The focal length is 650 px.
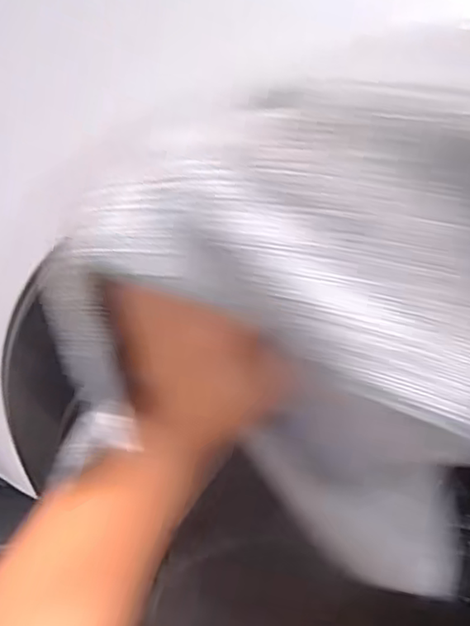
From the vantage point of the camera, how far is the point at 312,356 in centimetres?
24.5

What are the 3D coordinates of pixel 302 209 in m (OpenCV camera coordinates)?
(0.027, -0.038, 0.252)

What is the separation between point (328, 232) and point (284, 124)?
0.155ft

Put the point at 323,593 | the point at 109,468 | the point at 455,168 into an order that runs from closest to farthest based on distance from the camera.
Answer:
the point at 455,168 < the point at 109,468 < the point at 323,593

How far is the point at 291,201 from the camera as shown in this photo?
9.99 inches

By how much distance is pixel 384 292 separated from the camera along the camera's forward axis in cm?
23.9

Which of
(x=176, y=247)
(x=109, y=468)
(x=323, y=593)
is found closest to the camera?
(x=176, y=247)

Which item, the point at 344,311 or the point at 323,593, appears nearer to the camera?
the point at 344,311

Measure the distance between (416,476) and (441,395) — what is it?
0.12 m

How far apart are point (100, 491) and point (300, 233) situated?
0.545ft

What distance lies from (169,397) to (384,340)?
0.13 meters

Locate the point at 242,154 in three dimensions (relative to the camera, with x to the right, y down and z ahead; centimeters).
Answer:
(0.5, -6.0, 26.2)

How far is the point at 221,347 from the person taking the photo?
313mm

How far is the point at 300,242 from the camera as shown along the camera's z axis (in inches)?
9.78

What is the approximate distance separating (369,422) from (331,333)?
0.388 ft

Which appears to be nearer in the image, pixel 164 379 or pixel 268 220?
pixel 268 220

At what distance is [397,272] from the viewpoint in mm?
238

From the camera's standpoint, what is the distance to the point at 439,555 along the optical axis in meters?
0.34

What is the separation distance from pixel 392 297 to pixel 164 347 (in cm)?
12.4

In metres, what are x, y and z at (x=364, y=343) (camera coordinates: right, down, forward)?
(0.049, 0.012, 0.240)

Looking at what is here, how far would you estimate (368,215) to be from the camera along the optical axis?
9.54 inches

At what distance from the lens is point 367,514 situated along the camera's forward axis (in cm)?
34.3

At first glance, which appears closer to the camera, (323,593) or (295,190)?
(295,190)
